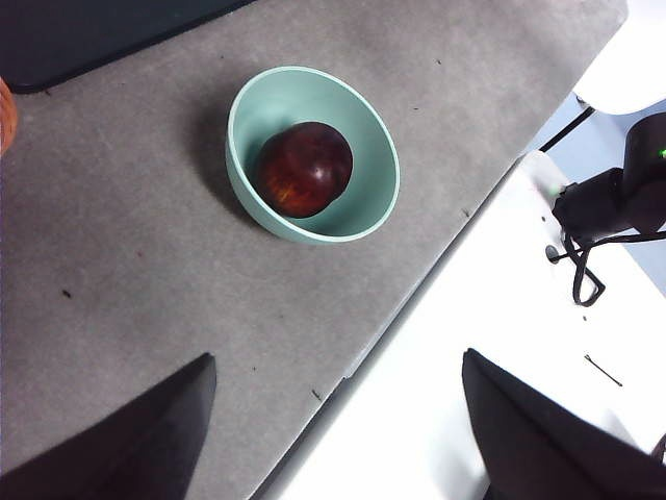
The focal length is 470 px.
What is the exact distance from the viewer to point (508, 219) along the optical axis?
1.493 ft

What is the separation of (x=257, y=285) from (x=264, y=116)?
117 millimetres

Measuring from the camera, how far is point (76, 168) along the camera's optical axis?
0.275 m

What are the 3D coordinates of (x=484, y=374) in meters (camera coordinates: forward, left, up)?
(0.105, -0.032, -0.027)

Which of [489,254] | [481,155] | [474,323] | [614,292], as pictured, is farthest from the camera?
[614,292]

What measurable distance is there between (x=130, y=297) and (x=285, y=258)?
0.332 feet

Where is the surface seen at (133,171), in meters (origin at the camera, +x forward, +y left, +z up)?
(0.290, 0.127, 0.048)

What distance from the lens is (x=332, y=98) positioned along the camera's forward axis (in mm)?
331

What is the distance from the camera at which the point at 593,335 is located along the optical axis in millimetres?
469

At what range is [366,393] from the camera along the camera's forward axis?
1.075 feet

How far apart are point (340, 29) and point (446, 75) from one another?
0.121m

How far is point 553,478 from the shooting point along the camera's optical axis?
0.259 ft

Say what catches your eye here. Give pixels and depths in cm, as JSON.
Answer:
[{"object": "teal bowl", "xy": [366, 214], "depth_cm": 32.1}]

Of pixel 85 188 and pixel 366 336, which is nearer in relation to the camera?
pixel 85 188

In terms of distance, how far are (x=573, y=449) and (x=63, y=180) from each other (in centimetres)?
28.3

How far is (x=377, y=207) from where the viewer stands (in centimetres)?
31.9

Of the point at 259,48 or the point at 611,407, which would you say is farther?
the point at 611,407

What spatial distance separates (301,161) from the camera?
0.954 feet
